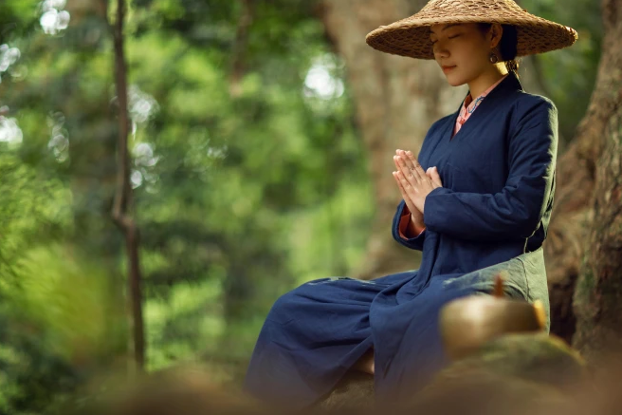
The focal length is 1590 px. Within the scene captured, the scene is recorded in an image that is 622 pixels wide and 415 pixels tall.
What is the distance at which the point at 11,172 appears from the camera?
13841mm

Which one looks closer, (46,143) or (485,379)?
(485,379)

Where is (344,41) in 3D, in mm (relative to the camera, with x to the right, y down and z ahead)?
(362, -1785, 17117)

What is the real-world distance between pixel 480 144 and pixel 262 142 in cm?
2334

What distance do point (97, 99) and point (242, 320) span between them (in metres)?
5.98

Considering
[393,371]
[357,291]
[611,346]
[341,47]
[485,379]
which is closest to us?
[485,379]

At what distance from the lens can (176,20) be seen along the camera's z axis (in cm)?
1919

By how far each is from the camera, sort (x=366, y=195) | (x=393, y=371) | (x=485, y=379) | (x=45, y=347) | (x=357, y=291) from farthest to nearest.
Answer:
1. (x=366, y=195)
2. (x=45, y=347)
3. (x=357, y=291)
4. (x=393, y=371)
5. (x=485, y=379)

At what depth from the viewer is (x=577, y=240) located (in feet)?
30.5

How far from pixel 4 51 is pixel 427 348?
37.5 ft

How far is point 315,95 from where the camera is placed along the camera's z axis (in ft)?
98.5

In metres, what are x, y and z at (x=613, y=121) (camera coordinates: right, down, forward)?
(1.60, -0.46, 8.38)

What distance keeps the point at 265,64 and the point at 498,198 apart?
732 inches

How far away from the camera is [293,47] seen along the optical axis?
2366cm

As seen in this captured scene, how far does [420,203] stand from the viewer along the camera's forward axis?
5.98 meters

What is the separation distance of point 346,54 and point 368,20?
0.81m

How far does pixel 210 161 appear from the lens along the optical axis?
22425mm

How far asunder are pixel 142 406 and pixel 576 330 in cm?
570

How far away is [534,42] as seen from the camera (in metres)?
6.71

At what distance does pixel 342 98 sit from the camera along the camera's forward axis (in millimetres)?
29023

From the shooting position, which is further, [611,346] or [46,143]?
[46,143]

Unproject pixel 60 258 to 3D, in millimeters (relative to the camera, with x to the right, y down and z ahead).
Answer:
(-1755, 358, 11141)

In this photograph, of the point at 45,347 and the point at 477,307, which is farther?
the point at 45,347
